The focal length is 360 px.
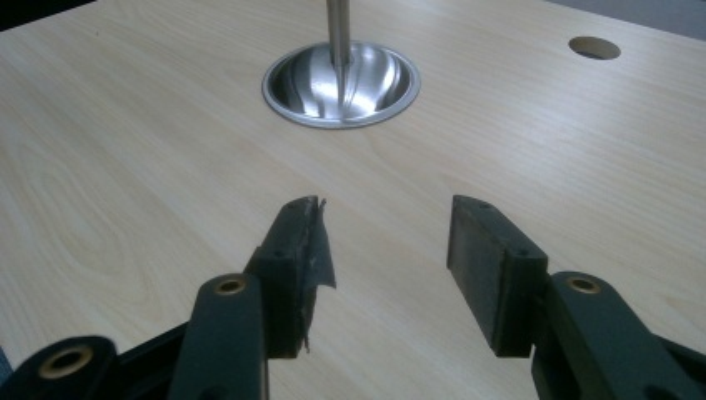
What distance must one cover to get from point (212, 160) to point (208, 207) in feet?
0.15

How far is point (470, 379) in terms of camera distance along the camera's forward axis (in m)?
0.18

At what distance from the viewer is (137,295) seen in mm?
211

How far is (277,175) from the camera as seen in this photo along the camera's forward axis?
269mm

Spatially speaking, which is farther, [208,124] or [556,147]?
[208,124]

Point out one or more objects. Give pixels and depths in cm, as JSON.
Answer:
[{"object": "bowl", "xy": [342, 79], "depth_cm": 33.2}]

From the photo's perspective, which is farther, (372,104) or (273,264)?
(372,104)

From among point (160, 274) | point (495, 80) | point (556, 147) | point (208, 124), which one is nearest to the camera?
point (160, 274)

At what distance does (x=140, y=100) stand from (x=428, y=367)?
0.33 metres

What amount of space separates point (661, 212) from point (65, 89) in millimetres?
510

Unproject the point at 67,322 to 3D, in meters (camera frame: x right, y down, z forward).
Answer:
(-0.160, 0.069, 0.201)

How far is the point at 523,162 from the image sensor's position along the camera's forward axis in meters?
0.27

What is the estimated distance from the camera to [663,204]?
24.5cm

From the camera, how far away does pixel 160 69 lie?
0.37 metres

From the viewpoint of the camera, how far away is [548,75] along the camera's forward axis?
34.6 centimetres

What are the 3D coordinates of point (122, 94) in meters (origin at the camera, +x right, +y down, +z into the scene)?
(-0.218, -0.100, 0.341)

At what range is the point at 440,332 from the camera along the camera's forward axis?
193mm

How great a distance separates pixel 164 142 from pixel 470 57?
0.990ft
